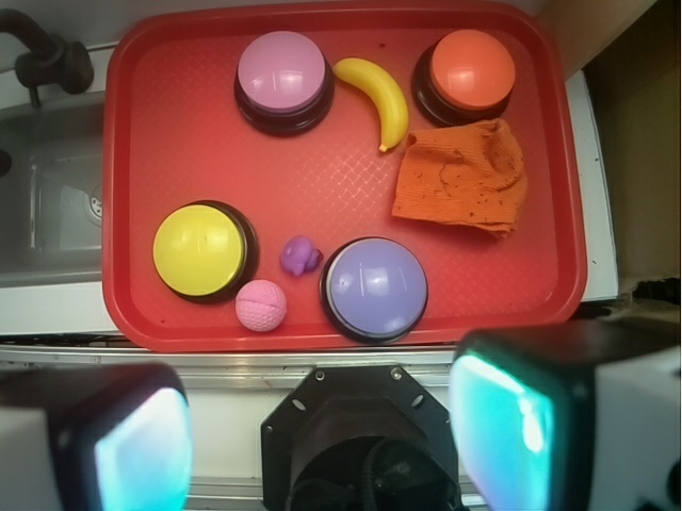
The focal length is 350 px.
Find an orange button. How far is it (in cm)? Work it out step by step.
Location: (469, 69)
Edge pixels: (441, 40), (501, 100)
Apparent size = sqrt((501 - 441)^2 + (100 - 40)^2) = 85 px
True size: about 7.2 cm
Depth = focal length * true size / apparent size = 350 * 7.2 / 85 = 29.6 cm
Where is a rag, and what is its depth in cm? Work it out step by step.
Location: (465, 176)
Edge pixels: (455, 224), (472, 123)
Apparent size = sqrt((472 - 455)^2 + (224 - 123)^2) = 102 px
True size: about 8.5 cm
Depth = focal length * true size / apparent size = 350 * 8.5 / 102 = 29.2 cm
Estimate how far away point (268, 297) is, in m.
0.279
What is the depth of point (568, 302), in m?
0.289
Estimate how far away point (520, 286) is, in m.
0.303
